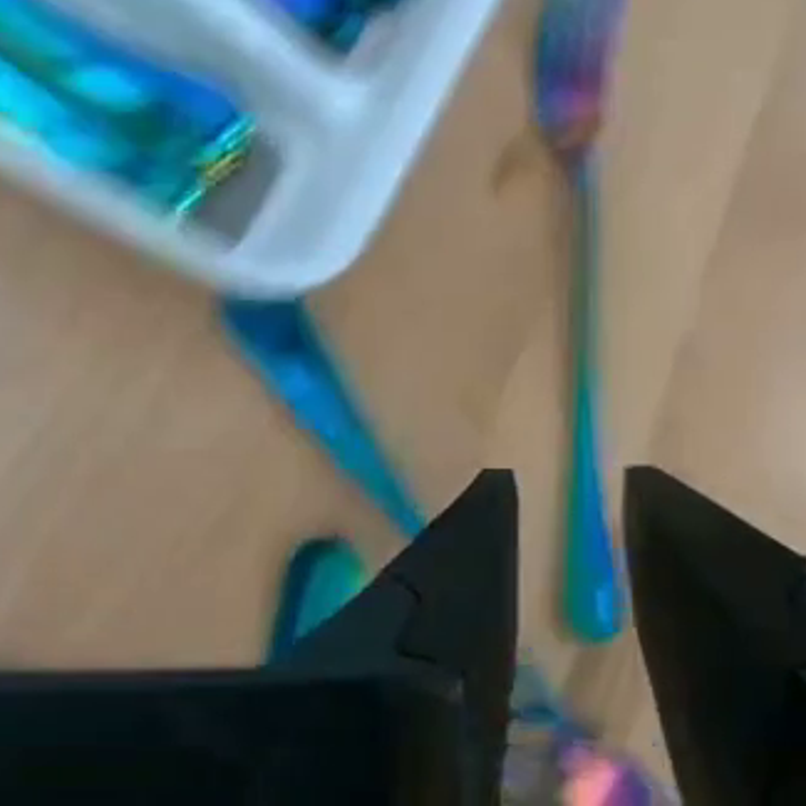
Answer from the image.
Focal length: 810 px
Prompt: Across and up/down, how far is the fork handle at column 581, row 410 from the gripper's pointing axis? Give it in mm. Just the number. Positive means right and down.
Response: [12, 33]

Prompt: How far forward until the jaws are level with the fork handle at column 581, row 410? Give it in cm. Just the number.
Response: 11.2

